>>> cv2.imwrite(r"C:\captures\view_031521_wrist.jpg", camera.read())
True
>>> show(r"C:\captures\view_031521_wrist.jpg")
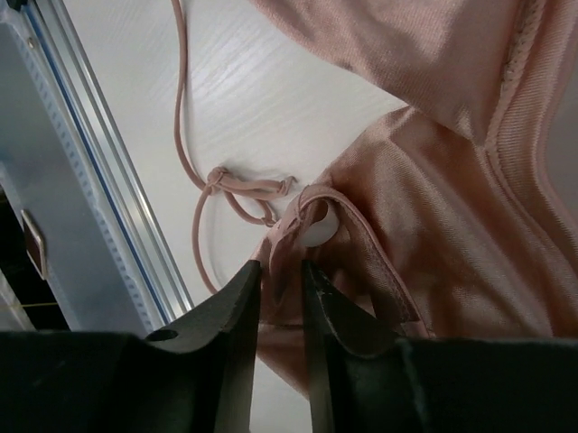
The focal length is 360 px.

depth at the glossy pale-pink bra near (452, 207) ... 117 mm.
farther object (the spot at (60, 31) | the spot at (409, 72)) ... The spot at (60, 31).
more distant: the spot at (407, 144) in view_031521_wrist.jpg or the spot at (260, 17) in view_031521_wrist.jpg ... The spot at (260, 17) in view_031521_wrist.jpg.
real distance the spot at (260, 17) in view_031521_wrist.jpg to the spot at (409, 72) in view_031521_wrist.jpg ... 85 mm.
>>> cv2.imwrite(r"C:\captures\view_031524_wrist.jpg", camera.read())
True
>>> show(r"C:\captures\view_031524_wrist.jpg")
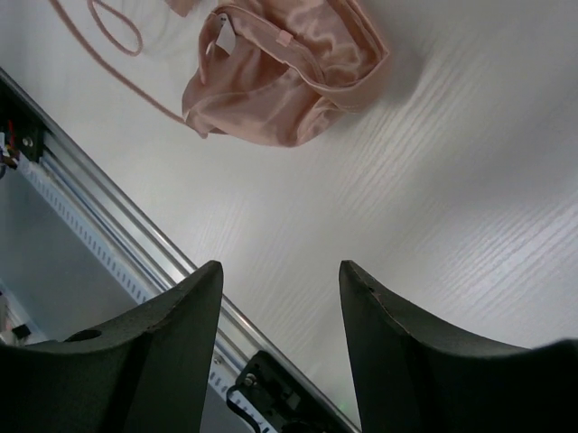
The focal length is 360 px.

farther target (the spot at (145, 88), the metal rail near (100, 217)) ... The metal rail near (100, 217).
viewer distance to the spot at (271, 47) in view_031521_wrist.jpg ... 159 mm.
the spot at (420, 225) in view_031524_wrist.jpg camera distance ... 238 mm.
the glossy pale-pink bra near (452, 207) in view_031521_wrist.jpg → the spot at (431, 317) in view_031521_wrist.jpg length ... 42 mm.
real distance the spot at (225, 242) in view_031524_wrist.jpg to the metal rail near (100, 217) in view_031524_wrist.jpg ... 216 mm.
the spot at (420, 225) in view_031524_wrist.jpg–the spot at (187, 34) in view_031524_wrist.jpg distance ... 245 mm.
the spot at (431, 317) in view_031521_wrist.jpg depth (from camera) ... 129 mm.
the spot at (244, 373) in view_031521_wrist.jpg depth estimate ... 102 mm.
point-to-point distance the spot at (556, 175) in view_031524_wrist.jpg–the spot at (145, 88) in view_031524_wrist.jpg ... 341 mm.
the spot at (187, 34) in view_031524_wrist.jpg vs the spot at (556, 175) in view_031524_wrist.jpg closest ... The spot at (556, 175) in view_031524_wrist.jpg.
